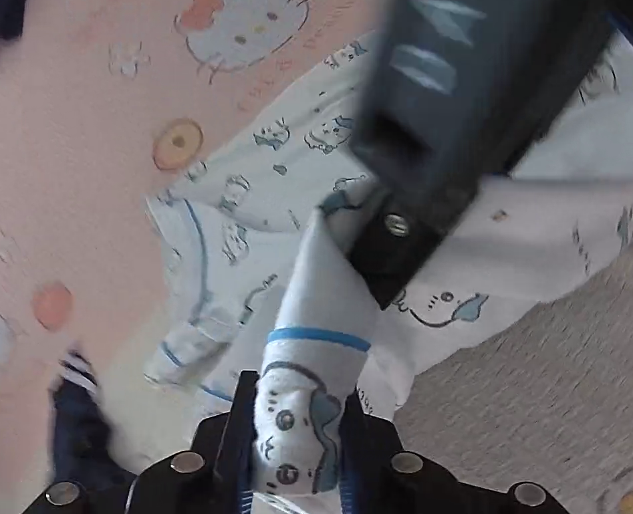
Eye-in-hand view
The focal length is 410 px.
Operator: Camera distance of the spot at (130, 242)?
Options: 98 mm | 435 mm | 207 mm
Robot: 435 mm
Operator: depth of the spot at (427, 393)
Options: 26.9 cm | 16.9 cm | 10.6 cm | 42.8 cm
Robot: 16.9 cm
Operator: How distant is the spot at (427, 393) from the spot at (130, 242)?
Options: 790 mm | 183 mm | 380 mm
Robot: 380 mm
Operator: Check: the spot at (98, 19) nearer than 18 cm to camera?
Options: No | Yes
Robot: No
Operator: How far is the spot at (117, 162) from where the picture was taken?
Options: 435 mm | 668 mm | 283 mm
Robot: 435 mm
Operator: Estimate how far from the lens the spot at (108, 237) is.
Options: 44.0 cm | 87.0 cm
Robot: 44.0 cm
